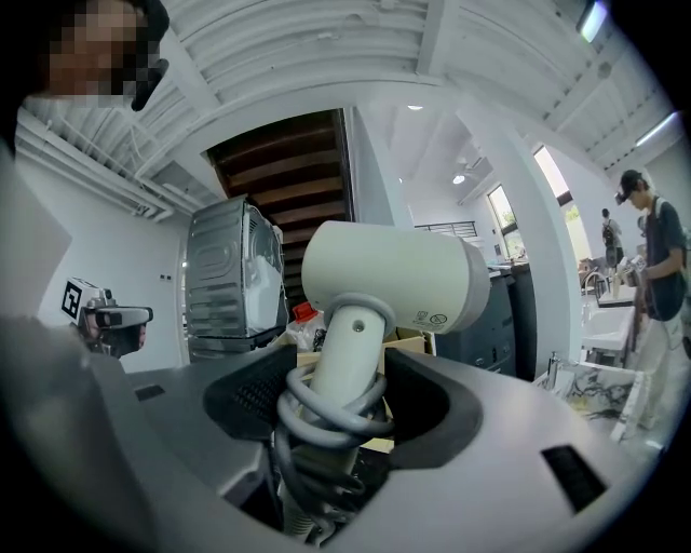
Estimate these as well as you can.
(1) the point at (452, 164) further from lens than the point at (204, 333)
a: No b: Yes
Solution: b
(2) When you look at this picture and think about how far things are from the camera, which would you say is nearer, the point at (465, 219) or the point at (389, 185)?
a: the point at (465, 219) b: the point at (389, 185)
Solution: b
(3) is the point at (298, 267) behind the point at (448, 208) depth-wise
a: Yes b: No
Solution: b
